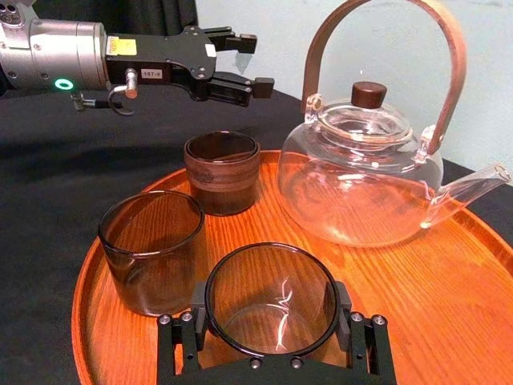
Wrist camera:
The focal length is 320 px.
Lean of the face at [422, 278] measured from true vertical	89 deg
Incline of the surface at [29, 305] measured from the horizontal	0 deg
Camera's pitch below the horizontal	33 deg
